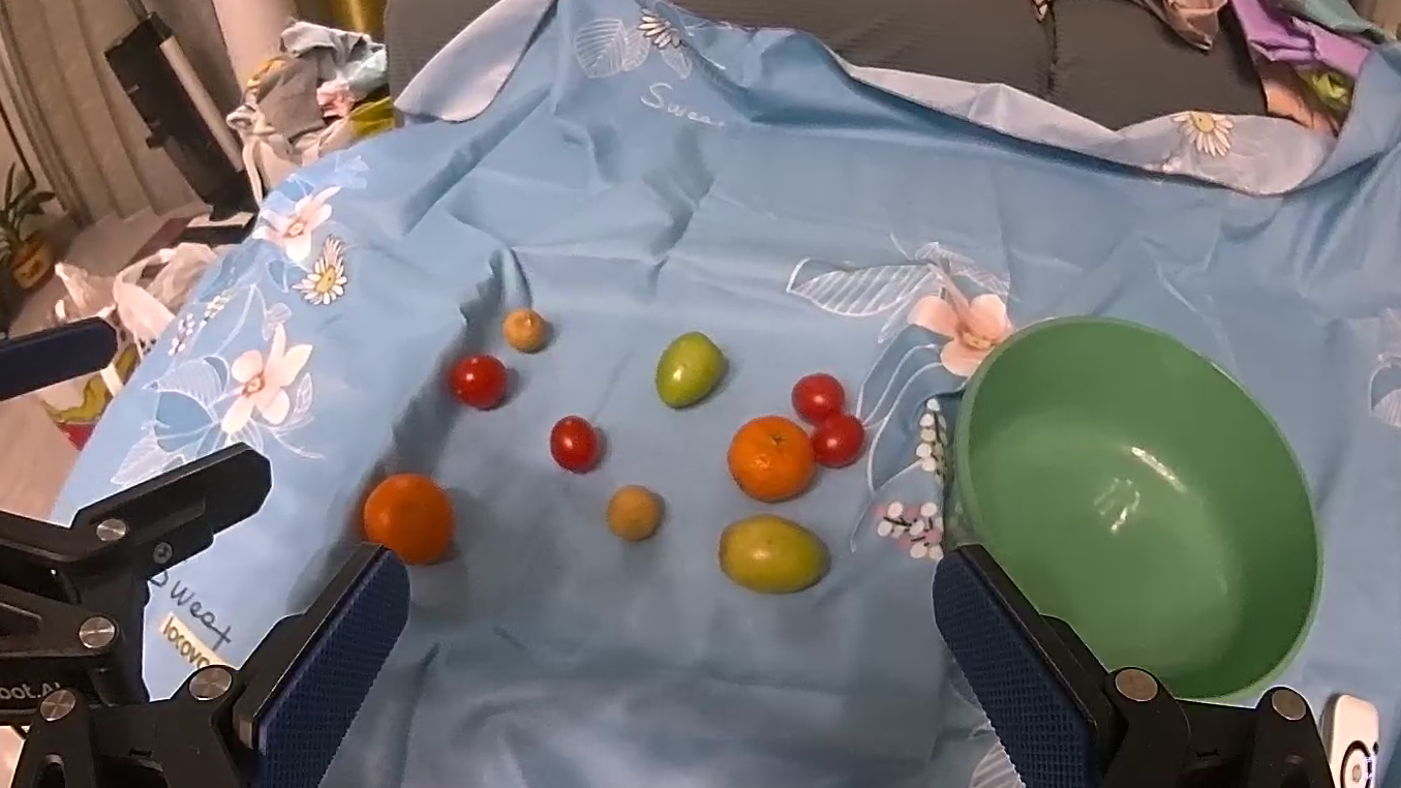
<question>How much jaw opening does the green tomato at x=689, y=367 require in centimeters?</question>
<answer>The green tomato at x=689, y=367 has a width of 4.3 cm.</answer>
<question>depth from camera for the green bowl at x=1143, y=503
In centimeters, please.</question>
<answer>In camera coordinates, the green bowl at x=1143, y=503 has a depth of 27.8 cm.</answer>
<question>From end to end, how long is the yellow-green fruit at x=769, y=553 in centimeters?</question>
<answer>The length of the yellow-green fruit at x=769, y=553 is about 4.8 cm.</answer>
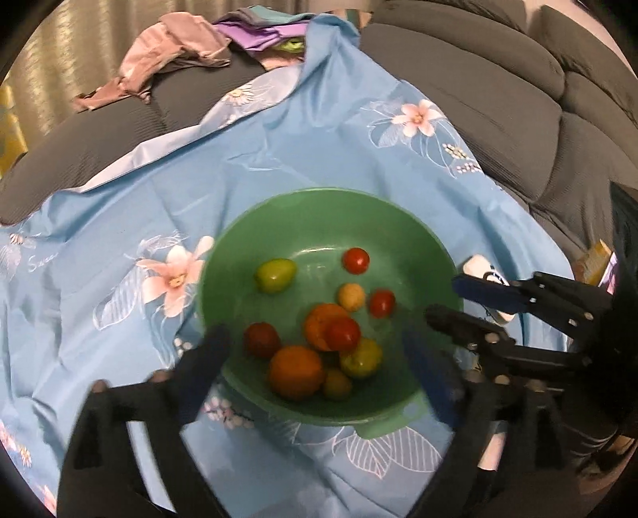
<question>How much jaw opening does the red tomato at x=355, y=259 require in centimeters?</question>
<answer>The red tomato at x=355, y=259 has a width of 2.9 cm.</answer>
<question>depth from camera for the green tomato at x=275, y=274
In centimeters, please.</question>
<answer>In camera coordinates, the green tomato at x=275, y=274 has a depth of 23.3 cm.</answer>
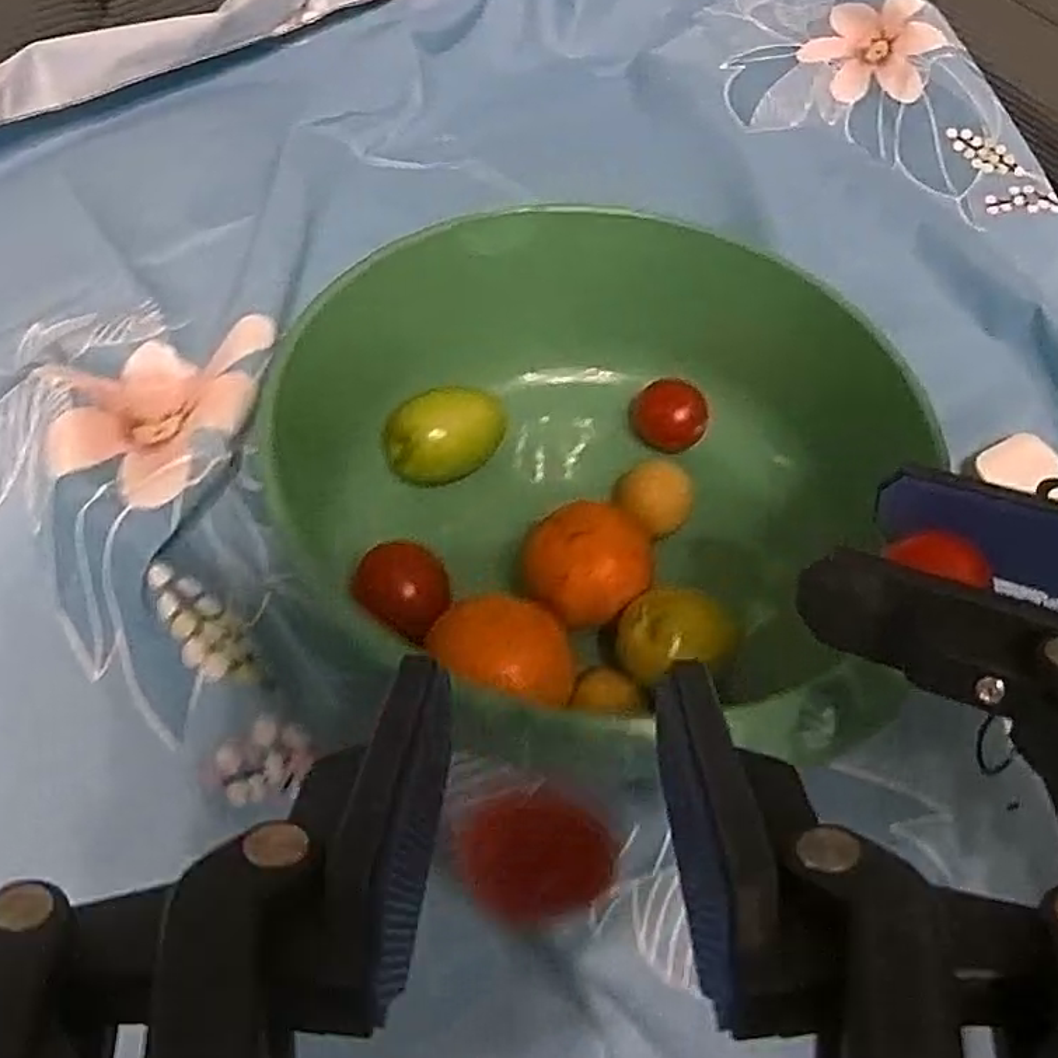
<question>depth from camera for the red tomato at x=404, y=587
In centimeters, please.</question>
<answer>In camera coordinates, the red tomato at x=404, y=587 has a depth of 25.7 cm.</answer>
